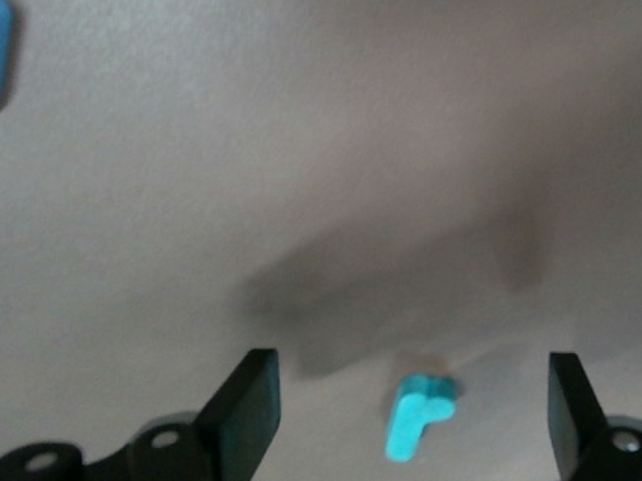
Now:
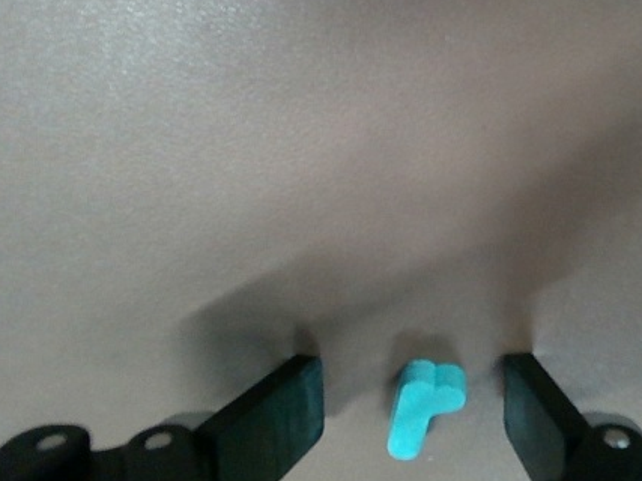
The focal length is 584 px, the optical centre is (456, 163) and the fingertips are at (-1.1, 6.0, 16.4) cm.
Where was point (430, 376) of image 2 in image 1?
[424, 388]
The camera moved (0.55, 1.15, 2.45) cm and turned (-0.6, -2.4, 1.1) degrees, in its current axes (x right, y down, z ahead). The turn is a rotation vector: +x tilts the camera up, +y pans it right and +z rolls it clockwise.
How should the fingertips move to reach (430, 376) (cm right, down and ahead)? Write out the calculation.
Match in image 1: (424, 388)
Lens distortion: small
Corrected for the turn = (424, 388) rotated by (0.6, 2.4, -1.1) degrees = (453, 381)
Disparity in x = 453 - 430 = 23 px
Pixels from centre = 453 - 456 = -3 px
Depth = (focal length × move right - pixels from centre × move ahead) / disparity = (584 × 0.55 - (-3) × 2.45) / 23 = (321.2 - (-7.35)) / 23 = 328.55 / 23 = 14.3 cm
Right of the camera = (x - centre x) × depth / focal length = (430 - 456) × 14.3 / 584 = -0.6 cm
Down from the camera = (y - centre y) × depth / focal length = (376 - 163) × 14.3 / 584 = 5.2 cm
From the fingertips = (right, down, depth) - fingertips = (-0.6, 5.2, 14.3) - (-1.1, 6.0, 16.4) = (0.5, -0.8, -2.1) cm
Would the fingertips close on that exact spot? yes
